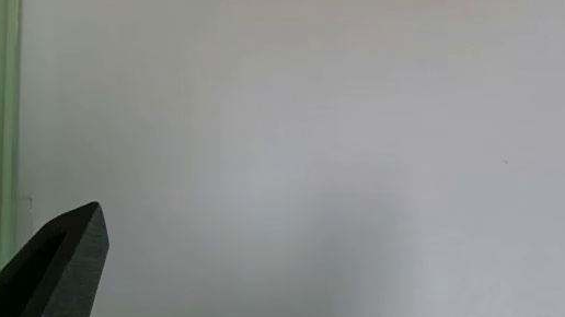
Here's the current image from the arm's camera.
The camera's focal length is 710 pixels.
Operator: Tell me the distance from the viewpoint to the bare tabletop at x=428, y=131.
Robot: 27.4 centimetres
Operator: Tell me the distance from the viewpoint to point x=50, y=108.
Robot: 27.6 centimetres
Operator: Tell me the distance from the viewpoint to point x=281, y=312.
Robot: 24.8 centimetres
